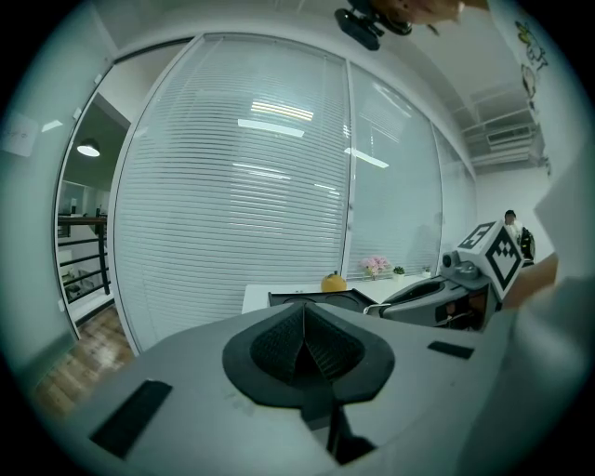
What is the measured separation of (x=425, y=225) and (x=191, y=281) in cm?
148.8

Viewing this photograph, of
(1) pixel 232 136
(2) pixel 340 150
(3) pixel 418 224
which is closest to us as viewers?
(1) pixel 232 136

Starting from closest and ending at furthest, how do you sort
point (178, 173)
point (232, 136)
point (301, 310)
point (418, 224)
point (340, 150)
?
point (301, 310)
point (178, 173)
point (232, 136)
point (340, 150)
point (418, 224)

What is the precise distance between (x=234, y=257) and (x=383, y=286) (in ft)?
2.28

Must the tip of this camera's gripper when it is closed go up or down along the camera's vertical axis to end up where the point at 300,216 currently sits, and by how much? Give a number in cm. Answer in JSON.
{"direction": "up", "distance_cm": 14.5}

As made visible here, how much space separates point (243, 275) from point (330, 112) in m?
0.91

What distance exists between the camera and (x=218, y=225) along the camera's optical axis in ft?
1.60

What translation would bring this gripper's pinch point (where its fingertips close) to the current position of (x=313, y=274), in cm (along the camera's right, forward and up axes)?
(5.0, 50.5, -11.2)

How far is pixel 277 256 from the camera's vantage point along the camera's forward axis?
56.1 centimetres

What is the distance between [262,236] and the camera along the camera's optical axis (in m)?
0.54

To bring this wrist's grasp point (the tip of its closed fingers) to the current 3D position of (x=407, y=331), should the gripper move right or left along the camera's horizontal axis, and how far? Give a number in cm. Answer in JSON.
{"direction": "right", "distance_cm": 4.5}

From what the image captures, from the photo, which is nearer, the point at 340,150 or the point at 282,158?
the point at 282,158

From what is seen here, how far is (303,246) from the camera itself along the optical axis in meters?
0.59

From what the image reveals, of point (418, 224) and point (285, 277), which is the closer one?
point (285, 277)

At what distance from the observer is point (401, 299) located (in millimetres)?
153

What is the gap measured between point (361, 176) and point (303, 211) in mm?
370

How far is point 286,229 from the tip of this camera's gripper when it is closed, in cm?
47.0

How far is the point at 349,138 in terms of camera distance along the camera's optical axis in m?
0.63

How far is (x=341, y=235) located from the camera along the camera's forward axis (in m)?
0.65

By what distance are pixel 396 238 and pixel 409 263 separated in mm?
257

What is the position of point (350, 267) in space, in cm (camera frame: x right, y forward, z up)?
(24.9, 66.6, -14.6)

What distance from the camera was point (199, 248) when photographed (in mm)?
469

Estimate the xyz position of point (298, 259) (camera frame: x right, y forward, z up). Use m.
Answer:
(-0.008, 0.589, -0.093)

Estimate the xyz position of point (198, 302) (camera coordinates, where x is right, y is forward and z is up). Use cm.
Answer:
(-42.1, 47.3, -26.7)

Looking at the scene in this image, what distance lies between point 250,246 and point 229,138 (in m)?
0.46

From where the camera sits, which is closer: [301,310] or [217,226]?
[301,310]

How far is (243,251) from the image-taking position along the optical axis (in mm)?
520
